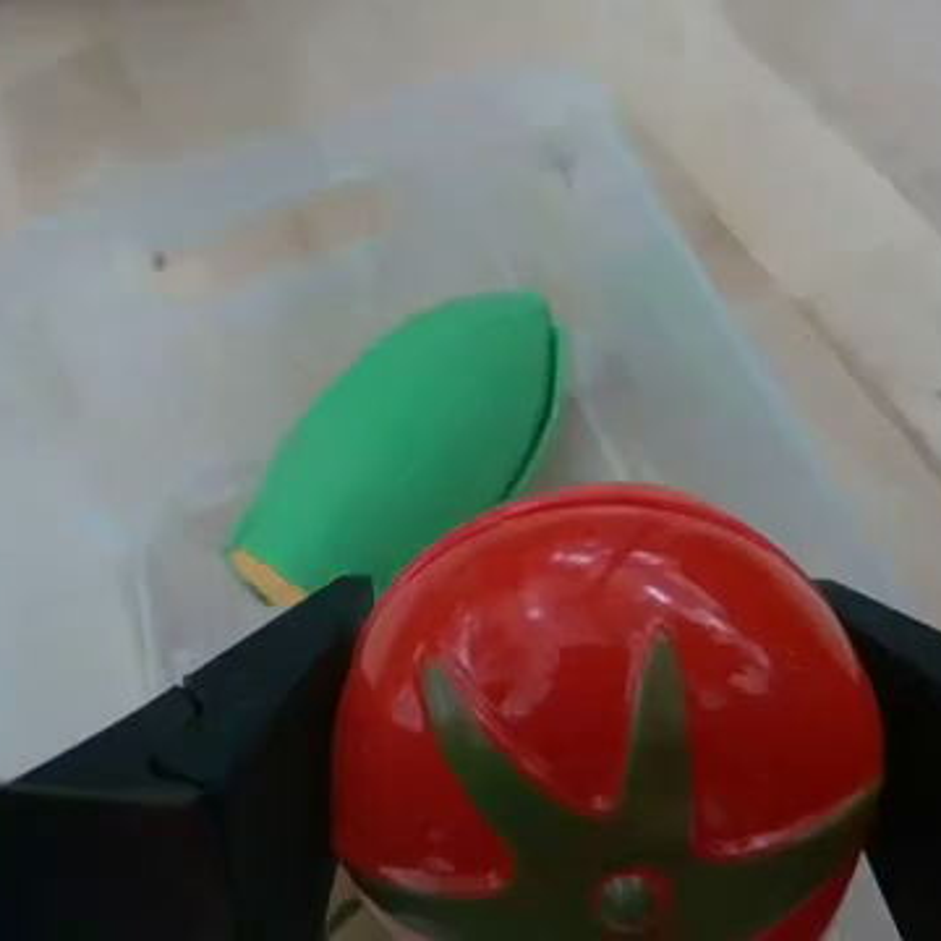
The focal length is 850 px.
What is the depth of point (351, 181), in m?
0.26
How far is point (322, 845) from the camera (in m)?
0.08
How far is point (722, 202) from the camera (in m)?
0.24
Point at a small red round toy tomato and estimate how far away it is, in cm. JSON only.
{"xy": [607, 761], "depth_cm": 6.8}
